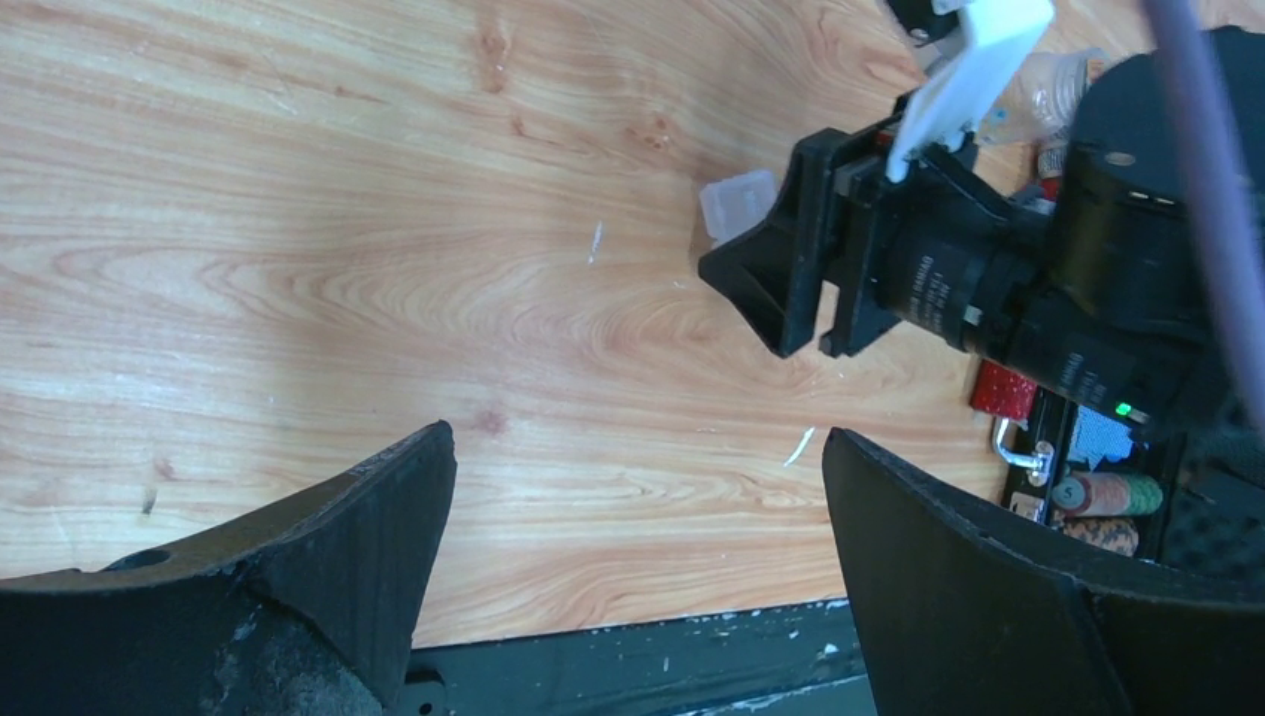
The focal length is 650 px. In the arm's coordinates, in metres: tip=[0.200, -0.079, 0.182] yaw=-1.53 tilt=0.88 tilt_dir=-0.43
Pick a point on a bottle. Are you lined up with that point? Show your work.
Bottle: at (1034, 111)
Going straight down, the gripper lands at: (457, 352)
Offset right in the image ≈ 0.323 m
Offset up in the image ≈ 0.139 m
Image right, in the arm's axes = (cos(yaw), sin(yaw)) = (cos(-1.53), sin(-1.53)) = (0.041, -0.999)
Image up, in the arm's axes = (-sin(yaw), cos(yaw)) = (0.999, 0.041)
Move = offset right * image right + offset up * image up = 0.323 * (0.041, -0.999) + 0.139 * (0.999, 0.041) = (0.152, -0.317) m
New position = tip + move = (0.200, -0.079) + (0.152, -0.317) = (0.352, -0.396) m
Distance to move = sqrt(0.152^2 + (-0.317)^2) = 0.352 m
Lined up (within 0.02 m)? 0.352 >= 0.02, so no
